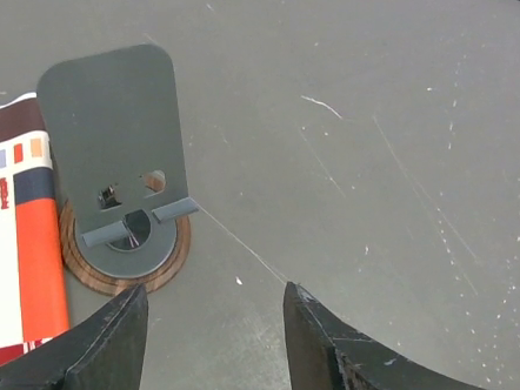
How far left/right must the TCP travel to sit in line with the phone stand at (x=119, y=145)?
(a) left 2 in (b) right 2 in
a

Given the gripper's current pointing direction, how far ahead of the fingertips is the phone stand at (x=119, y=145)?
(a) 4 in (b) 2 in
a

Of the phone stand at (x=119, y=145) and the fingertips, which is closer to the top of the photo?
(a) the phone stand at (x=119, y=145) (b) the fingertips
a

